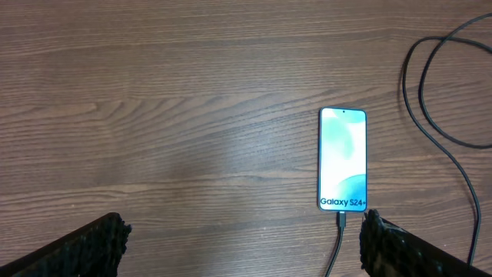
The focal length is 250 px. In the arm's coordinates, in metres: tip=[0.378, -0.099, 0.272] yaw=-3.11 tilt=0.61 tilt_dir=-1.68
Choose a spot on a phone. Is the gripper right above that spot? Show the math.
Phone: pixel (342, 179)
Spot straight below the gripper: (225, 189)
Offset right in the picture ≈ 0.176 m
Offset up in the picture ≈ 0.017 m
Picture right, in the arm's axes = (cos(yaw), sin(yaw)) = (cos(-3.11), sin(-3.11)) = (-1.000, -0.032)
Picture up, in the arm's axes = (-sin(yaw), cos(yaw)) = (0.032, -1.000)
Move = offset right * picture right + offset up * picture up = 0.176 * (-1.000, -0.032) + 0.017 * (0.032, -1.000) = (-0.175, -0.023) m
Target = tip + move = (0.378, -0.099) + (-0.175, -0.023) = (0.203, -0.122) m
Length of the move = sqrt((-0.175)^2 + (-0.023)^2) = 0.177 m
Lined up (within 0.02 m)? 0.177 >= 0.02, so no
